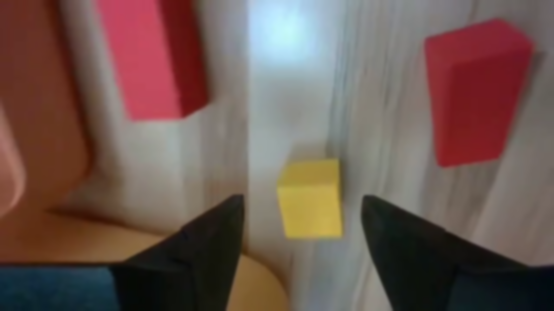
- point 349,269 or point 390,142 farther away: point 349,269
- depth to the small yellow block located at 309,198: 13.4 centimetres
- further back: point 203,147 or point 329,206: point 203,147
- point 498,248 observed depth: 16.4 centimetres
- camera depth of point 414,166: 15.1 centimetres
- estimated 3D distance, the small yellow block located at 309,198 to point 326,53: 7.0 centimetres
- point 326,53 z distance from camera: 13.4 centimetres
